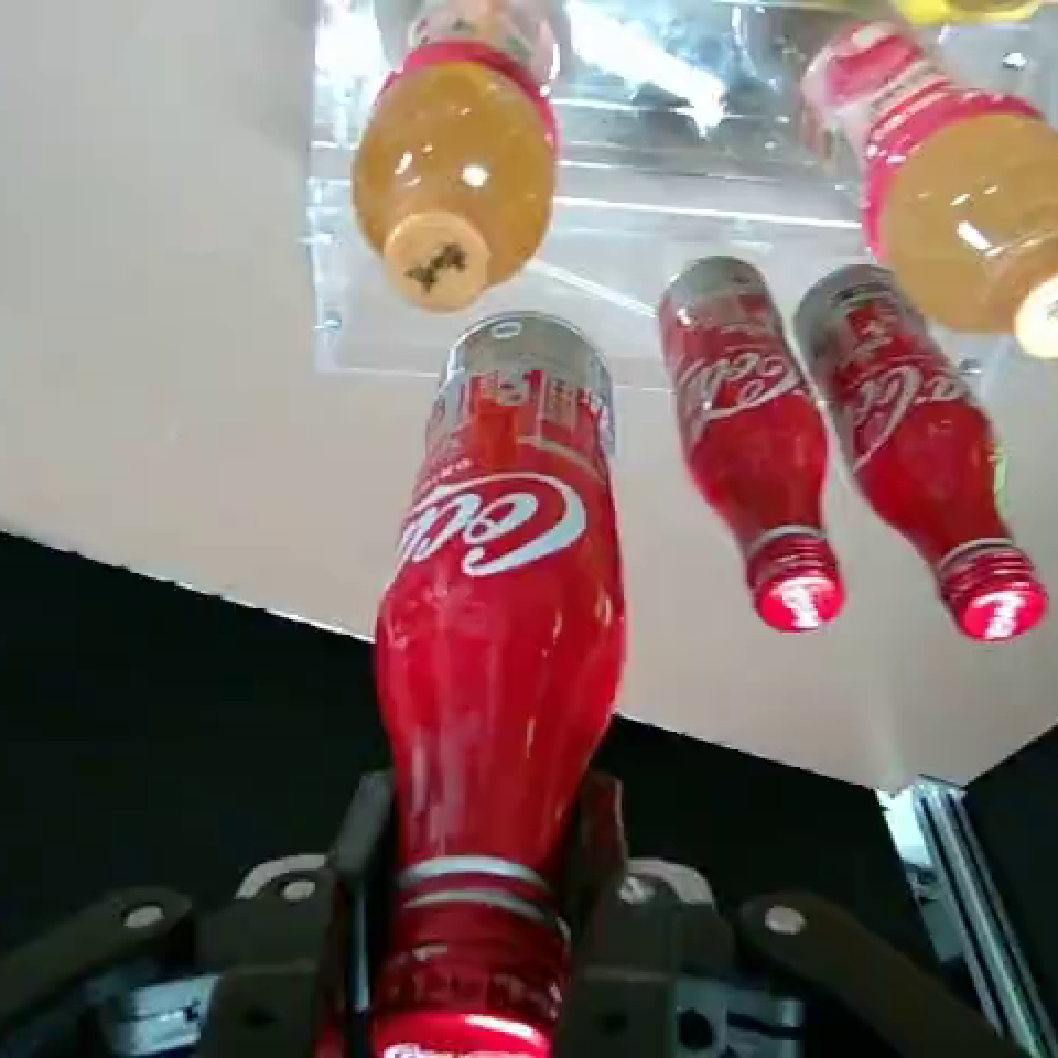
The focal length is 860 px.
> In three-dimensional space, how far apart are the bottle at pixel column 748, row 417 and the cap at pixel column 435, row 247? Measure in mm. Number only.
125
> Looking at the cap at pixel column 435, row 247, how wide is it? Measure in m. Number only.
0.028
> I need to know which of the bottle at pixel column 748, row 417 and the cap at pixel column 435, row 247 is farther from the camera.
bottle
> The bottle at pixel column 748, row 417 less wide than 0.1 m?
Yes
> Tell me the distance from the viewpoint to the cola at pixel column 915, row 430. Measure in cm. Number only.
29.9
